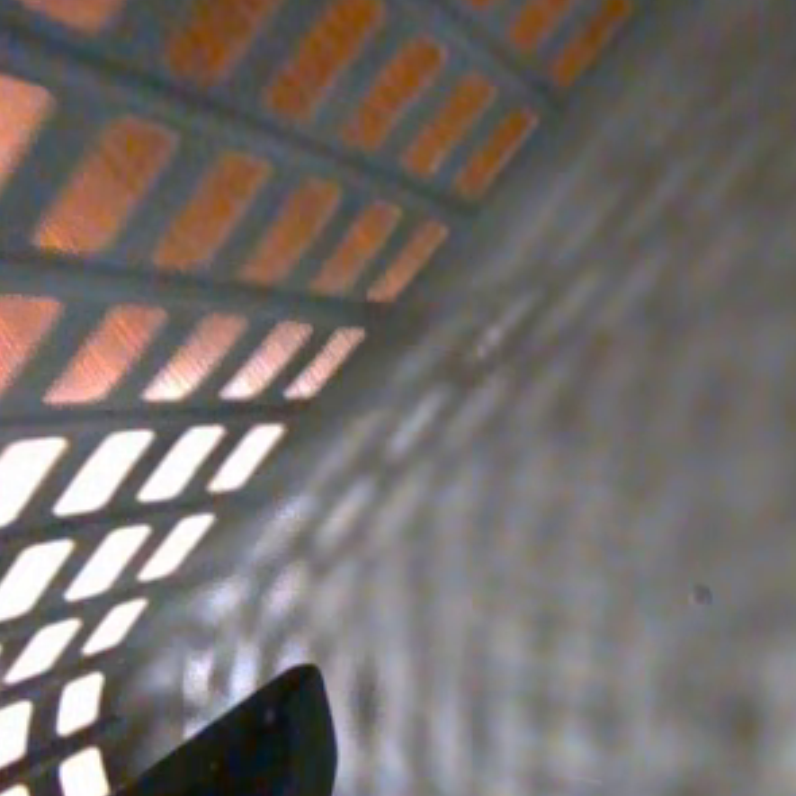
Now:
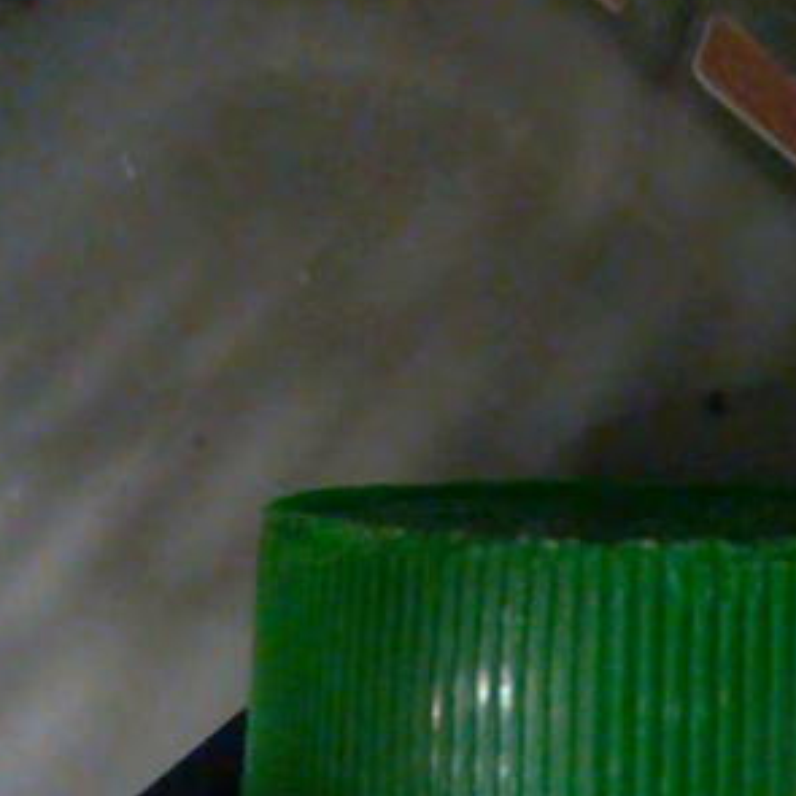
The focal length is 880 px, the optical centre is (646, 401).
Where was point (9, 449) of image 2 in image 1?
[708, 126]
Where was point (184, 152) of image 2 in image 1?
out of view
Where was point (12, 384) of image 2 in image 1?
[711, 94]
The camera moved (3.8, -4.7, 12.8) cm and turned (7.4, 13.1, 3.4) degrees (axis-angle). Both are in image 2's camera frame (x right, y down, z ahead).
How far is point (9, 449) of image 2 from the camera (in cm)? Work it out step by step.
Same point in image 1: (708, 126)
Lens distortion: too large to triangulate
Depth ≈ 10.7 cm
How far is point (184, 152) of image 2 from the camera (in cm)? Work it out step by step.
Same point in image 1: out of view, so can't triangulate
Depth ≈ 10.6 cm
